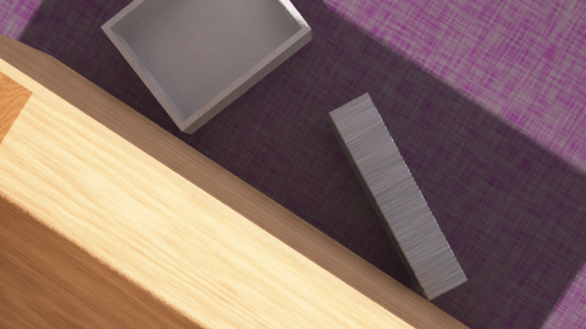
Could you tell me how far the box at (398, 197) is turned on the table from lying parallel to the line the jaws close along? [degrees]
61 deg
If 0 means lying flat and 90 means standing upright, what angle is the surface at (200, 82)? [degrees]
0 deg
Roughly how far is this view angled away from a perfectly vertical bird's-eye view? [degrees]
2 deg
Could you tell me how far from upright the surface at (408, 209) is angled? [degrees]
90 deg
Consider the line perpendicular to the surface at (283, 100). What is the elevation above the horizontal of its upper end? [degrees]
90 deg
